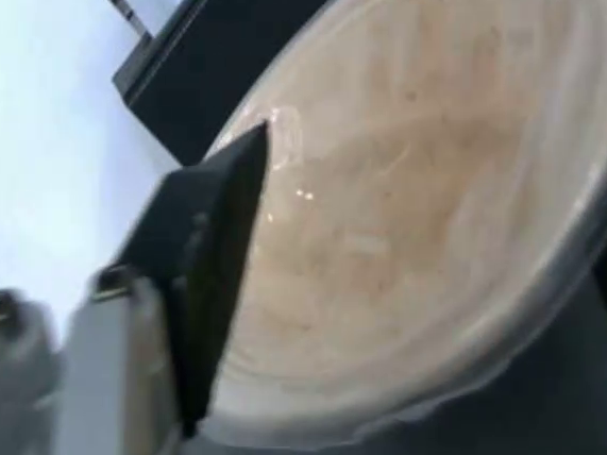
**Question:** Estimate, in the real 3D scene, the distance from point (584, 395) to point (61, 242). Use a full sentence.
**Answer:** The 3D distance between point (584, 395) and point (61, 242) comes to 51.0 cm.

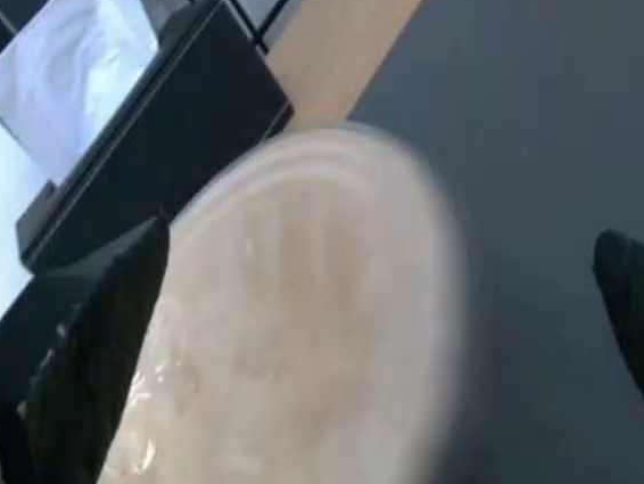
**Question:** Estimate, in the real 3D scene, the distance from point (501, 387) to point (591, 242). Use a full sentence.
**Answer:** The 3D distance between point (501, 387) and point (591, 242) comes to 5.2 cm.

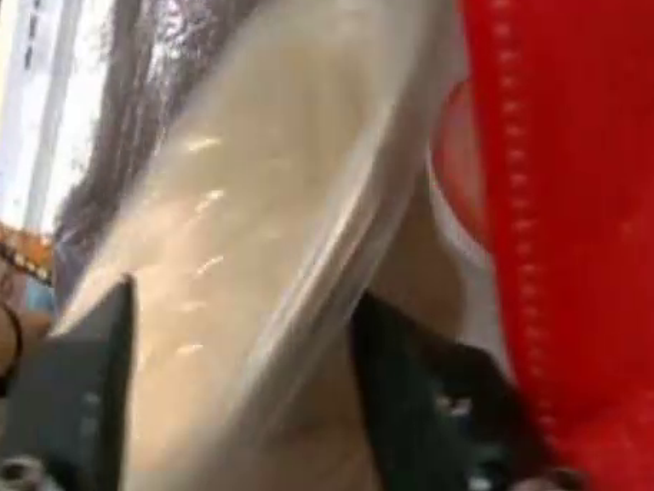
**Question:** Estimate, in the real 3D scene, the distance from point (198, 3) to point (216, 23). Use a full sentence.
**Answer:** The 3D distance between point (198, 3) and point (216, 23) comes to 1.2 cm.

